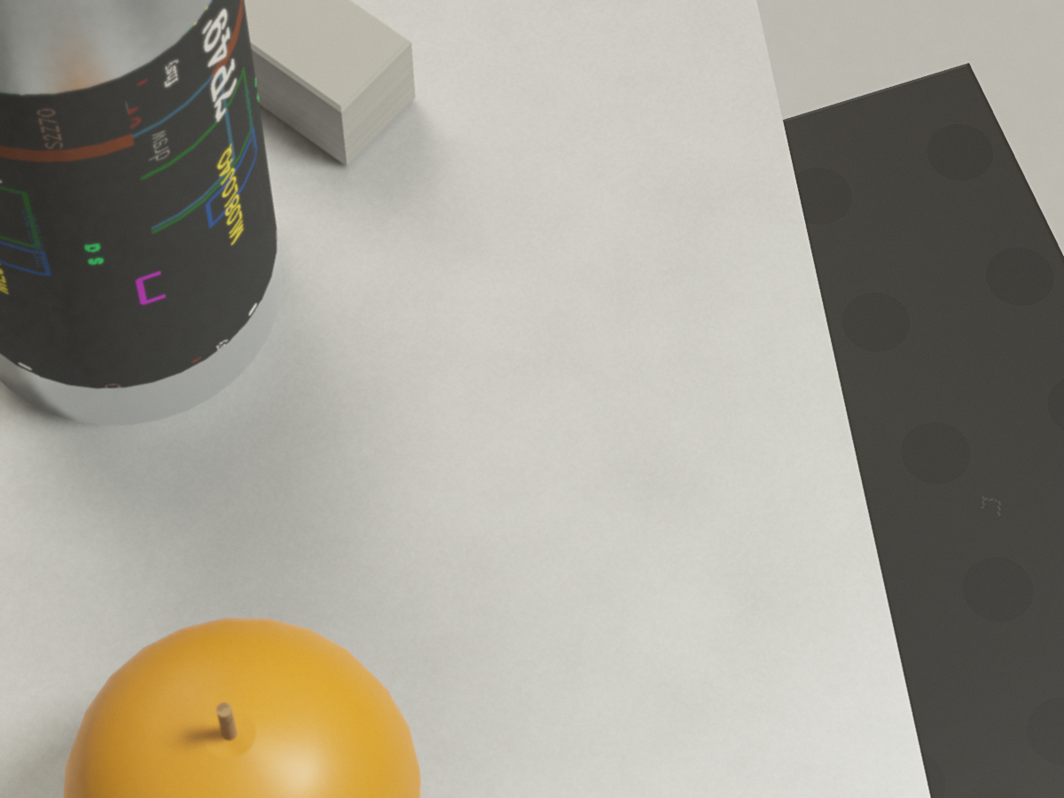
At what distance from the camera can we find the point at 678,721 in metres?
0.632

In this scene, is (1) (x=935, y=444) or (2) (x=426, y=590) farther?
(1) (x=935, y=444)

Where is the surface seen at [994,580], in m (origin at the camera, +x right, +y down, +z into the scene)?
(0.126, 0.049, 0.954)

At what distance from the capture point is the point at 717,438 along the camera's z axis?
65.9cm

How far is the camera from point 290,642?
0.587 m

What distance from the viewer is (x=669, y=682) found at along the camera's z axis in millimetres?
636

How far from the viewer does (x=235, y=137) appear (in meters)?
0.605

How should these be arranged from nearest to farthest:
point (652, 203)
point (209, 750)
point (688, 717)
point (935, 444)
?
point (209, 750) → point (688, 717) → point (652, 203) → point (935, 444)

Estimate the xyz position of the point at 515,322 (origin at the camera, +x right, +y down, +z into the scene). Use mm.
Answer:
(-3, -15, 671)

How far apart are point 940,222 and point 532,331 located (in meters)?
0.359

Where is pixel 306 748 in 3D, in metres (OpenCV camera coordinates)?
(-0.037, 0.057, 0.572)

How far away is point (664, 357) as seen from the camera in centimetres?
66.7

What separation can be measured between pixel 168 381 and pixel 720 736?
0.122m

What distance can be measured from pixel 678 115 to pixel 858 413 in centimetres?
29.8

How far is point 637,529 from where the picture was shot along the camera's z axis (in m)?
0.650

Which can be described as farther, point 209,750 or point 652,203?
point 652,203

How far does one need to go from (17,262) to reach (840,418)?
159 mm

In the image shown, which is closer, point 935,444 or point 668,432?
point 668,432

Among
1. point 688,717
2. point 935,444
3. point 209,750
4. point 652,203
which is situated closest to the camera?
point 209,750

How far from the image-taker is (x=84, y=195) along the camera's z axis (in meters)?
0.587

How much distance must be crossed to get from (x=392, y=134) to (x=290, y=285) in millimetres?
39

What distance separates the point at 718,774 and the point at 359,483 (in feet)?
0.289

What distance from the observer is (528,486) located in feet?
2.148
